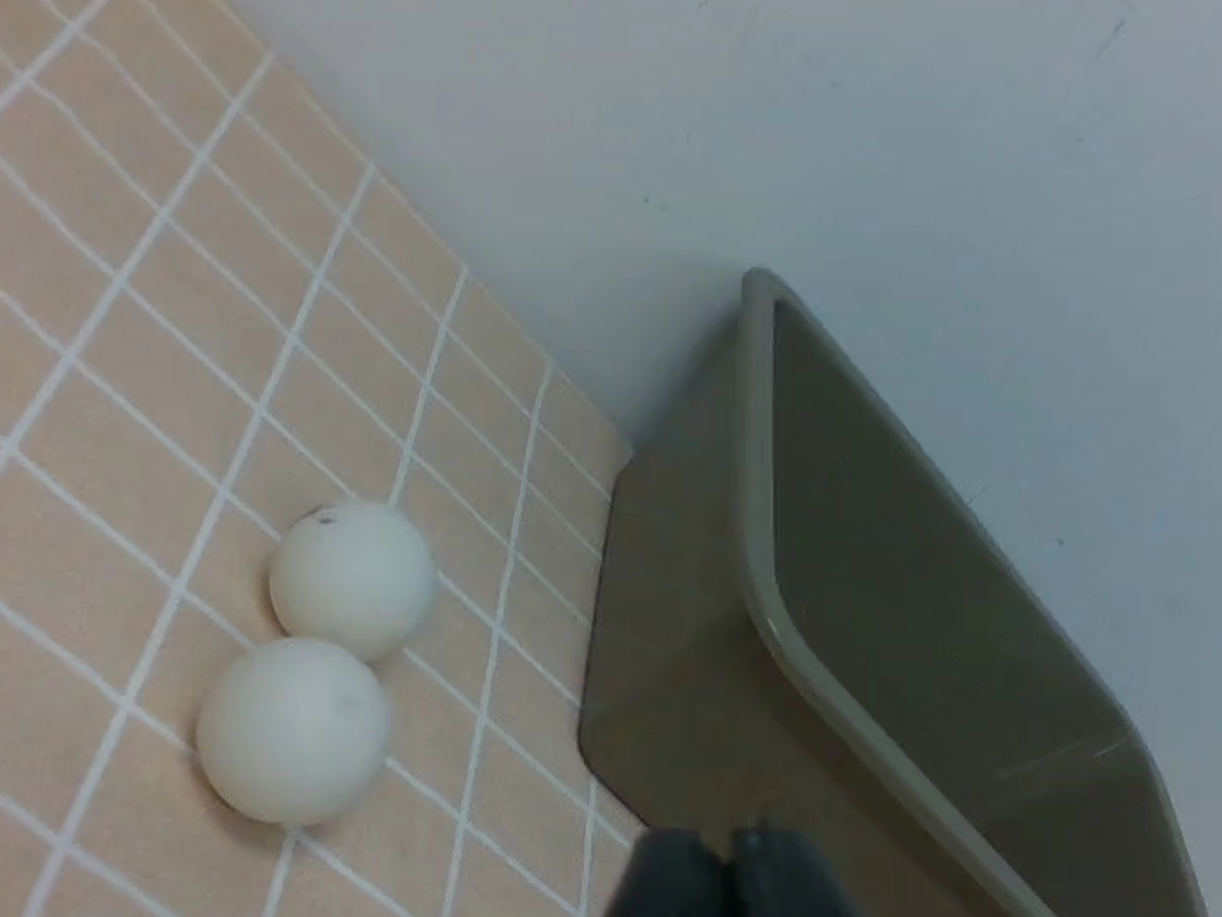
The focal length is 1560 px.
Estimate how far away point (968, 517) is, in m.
0.626
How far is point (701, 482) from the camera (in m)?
0.500
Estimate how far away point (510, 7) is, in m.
0.533
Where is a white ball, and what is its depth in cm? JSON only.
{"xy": [295, 711], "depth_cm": 31.9}
